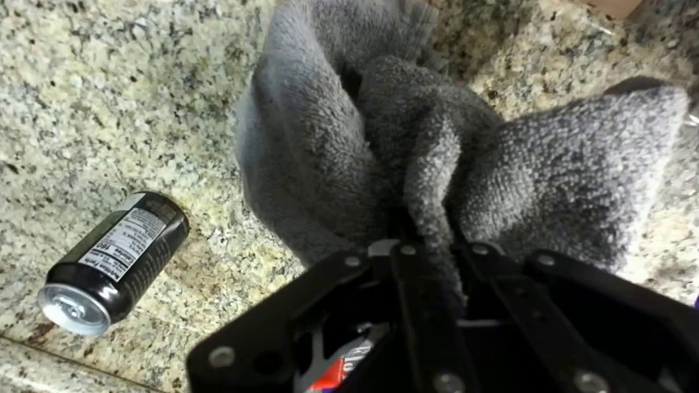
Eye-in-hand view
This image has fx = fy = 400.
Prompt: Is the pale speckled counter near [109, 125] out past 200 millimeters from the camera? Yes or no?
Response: Yes

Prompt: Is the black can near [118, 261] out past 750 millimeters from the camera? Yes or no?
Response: No

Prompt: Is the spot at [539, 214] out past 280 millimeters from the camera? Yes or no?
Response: No

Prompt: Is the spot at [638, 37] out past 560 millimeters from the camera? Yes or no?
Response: No

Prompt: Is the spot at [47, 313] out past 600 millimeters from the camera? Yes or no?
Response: No

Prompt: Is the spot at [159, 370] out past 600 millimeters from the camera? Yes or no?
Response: No

